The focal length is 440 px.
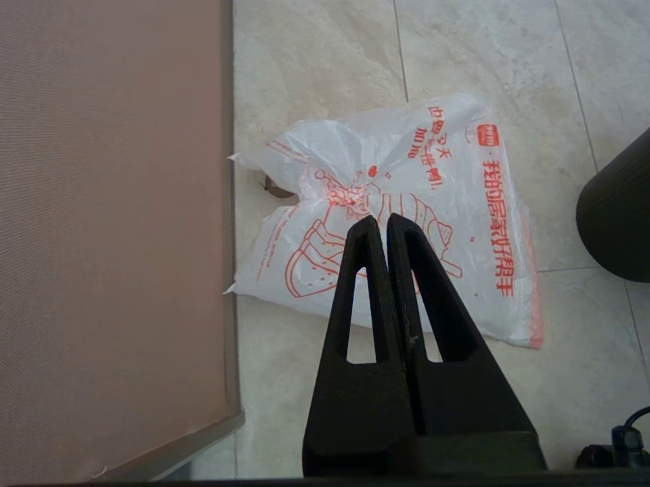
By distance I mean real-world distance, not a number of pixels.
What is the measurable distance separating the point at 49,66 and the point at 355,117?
384mm

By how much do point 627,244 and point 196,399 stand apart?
592 mm

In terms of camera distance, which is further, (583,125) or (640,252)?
(583,125)

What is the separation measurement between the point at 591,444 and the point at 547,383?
102mm

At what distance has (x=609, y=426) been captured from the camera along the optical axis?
2.035 ft

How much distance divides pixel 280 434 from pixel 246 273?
248 millimetres

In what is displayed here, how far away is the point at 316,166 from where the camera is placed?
1.925 ft

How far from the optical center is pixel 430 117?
0.64 metres

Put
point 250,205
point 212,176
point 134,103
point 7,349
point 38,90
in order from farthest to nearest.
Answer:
1. point 250,205
2. point 212,176
3. point 134,103
4. point 38,90
5. point 7,349

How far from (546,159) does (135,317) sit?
69.1cm

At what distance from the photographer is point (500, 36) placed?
854 mm

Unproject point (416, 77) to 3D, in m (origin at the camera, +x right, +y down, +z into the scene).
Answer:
(0.169, -0.309, 0.818)

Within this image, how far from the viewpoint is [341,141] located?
0.59m

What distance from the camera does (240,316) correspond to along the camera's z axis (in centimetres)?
68.6

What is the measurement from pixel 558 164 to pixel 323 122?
17.37 inches

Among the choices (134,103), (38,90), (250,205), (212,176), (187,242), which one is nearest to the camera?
(38,90)

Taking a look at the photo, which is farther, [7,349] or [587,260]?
[587,260]

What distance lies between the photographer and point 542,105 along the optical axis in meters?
0.80

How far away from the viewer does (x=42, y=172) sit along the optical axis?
31.8 cm

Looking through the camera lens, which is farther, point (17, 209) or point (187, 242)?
point (187, 242)

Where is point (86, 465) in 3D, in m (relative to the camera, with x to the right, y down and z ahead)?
(-0.178, 0.165, 0.337)

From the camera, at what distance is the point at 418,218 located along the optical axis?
1.981ft

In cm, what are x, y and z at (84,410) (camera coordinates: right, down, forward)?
(-18.1, 12.6, 34.2)
